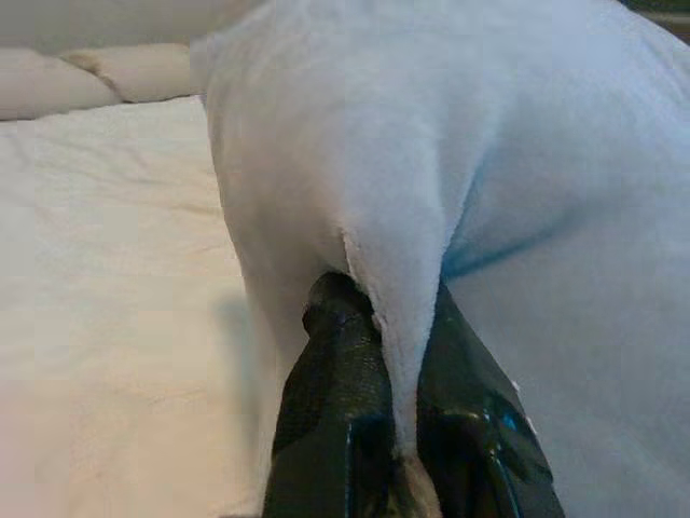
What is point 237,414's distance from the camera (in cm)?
34.5

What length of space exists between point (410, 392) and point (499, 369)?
0.013 metres

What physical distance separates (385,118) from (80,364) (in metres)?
0.392

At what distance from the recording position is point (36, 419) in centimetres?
33.1

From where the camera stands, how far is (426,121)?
84 millimetres

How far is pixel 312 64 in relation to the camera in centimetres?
10.5

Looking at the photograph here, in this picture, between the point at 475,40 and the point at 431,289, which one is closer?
the point at 431,289

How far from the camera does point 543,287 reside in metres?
0.096

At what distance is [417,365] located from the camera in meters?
0.064

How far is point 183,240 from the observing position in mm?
545

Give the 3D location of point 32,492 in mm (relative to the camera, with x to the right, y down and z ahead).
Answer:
(-202, 148, 288)

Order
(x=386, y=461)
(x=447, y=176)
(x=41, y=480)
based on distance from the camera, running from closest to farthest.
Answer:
1. (x=386, y=461)
2. (x=447, y=176)
3. (x=41, y=480)

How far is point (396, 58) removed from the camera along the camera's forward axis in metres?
0.096

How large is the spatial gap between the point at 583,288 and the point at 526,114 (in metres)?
0.041

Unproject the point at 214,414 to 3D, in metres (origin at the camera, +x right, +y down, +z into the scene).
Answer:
(-0.102, 0.118, 0.344)

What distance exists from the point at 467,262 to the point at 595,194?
37 millimetres

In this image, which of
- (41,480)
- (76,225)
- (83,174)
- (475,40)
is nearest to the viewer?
(475,40)

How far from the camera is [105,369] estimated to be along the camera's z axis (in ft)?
1.225

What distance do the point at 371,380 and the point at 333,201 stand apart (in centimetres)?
2.8

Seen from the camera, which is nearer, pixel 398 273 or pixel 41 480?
pixel 398 273

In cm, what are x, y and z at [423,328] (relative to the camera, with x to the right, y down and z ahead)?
(1.1, 1.0, 6.5)

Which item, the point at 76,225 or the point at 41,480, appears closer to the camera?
the point at 41,480

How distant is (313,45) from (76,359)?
1.224 feet
